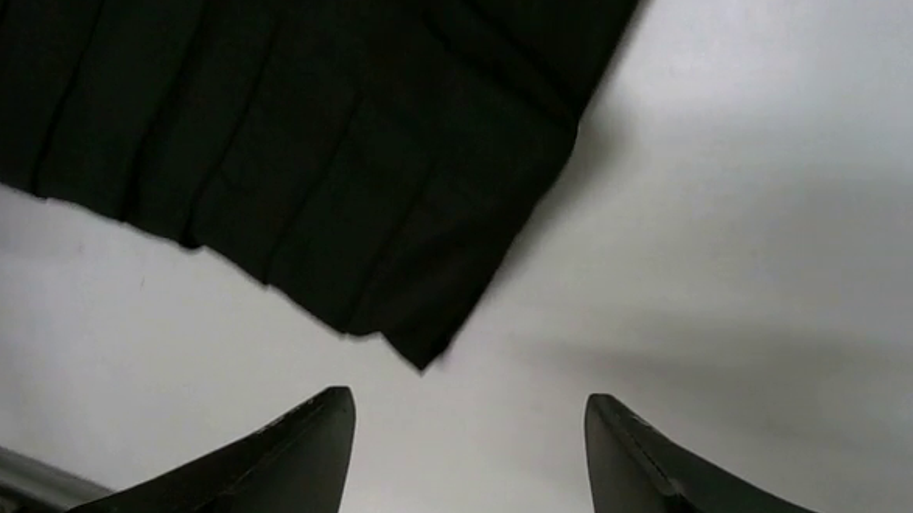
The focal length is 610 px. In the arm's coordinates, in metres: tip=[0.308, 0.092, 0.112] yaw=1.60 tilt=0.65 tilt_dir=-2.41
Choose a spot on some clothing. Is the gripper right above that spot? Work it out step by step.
Clothing: at (353, 125)
Going straight down, the gripper lands at: (595, 292)
Error right in the picture ≈ -0.103 m
Error up in the picture ≈ 0.057 m
Picture right, in the arm's axes = (cos(yaw), sin(yaw)) = (cos(1.60), sin(1.60)) = (-0.029, 1.000)
Picture up, in the arm's axes = (-sin(yaw), cos(yaw)) = (-1.000, -0.029)
Move = error right · picture right + error up · picture up = -0.103 · (-0.029, 1.000) + 0.057 · (-1.000, -0.029) = (-0.054, -0.105) m
Target = tip + move = (0.308, 0.092) + (-0.054, -0.105) = (0.254, -0.013) m
Distance to move = √((-0.054)² + (-0.105)²) = 0.118 m
Lined up (within 0.02 m)? 0.118 ≥ 0.02, so no
